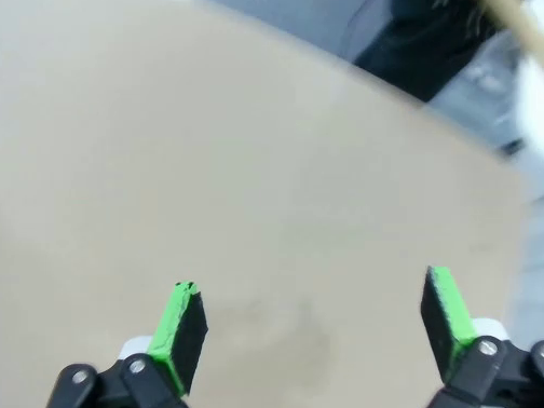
(1) What's the distance between the surface at column 155, row 252 and the surface at column 405, row 247 in m? Tell me briefly.
Solution: It's about 0.282 metres.
(2) From this vantage point, how far off is the surface at column 390, row 347 in m? Tell me briefly.
Solution: The depth is 0.398 metres.
(3) Point to the bare table, then give the depth in m.
Solution: column 150, row 145, 0.452 metres
